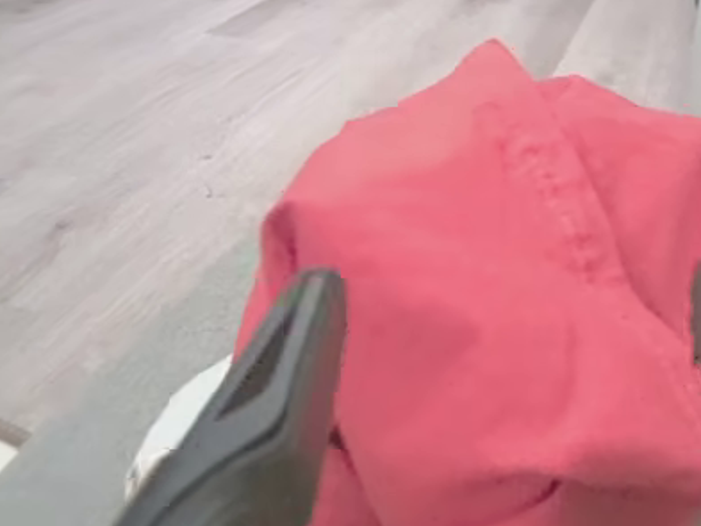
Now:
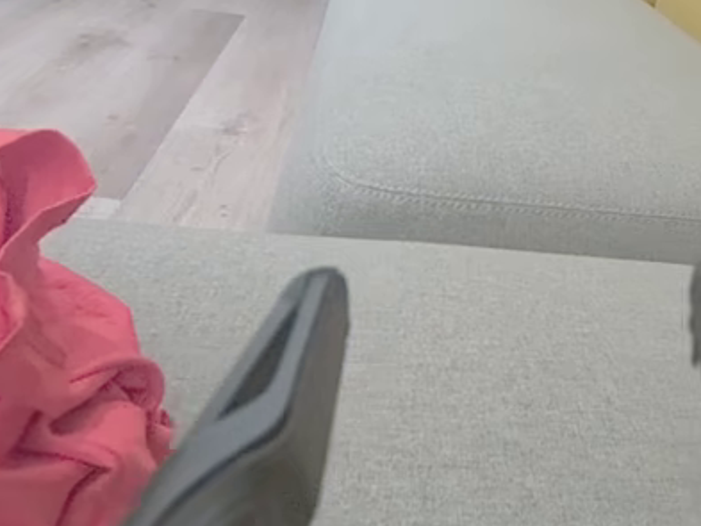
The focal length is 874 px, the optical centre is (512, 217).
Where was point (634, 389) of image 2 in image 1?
out of view
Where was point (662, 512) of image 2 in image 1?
out of view
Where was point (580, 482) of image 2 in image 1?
out of view
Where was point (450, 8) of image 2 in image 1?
out of view
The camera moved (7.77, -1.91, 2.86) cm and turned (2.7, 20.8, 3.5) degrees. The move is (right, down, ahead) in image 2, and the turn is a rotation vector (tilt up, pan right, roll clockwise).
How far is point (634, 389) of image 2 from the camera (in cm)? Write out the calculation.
Same point in image 1: out of view, so can't triangulate
Depth by eye ≈ 37.8 cm
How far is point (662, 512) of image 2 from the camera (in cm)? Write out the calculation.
Same point in image 1: out of view, so can't triangulate
Depth by eye ≈ 31.2 cm
